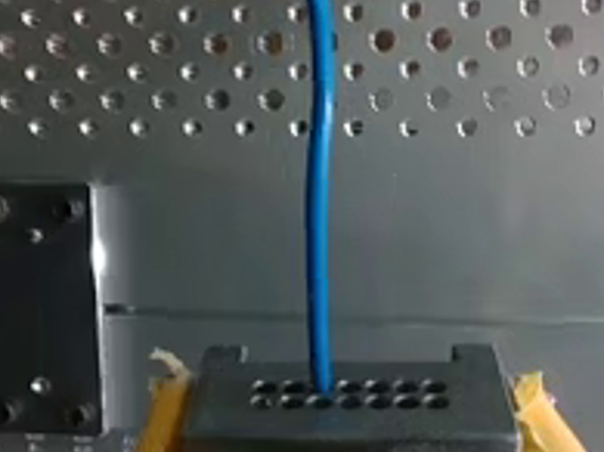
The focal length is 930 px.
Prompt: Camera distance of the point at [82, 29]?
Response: Approximately 350 mm

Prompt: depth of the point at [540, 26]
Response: Approximately 318 mm

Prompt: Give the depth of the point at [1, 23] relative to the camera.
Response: Approximately 356 mm

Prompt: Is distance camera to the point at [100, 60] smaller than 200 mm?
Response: No

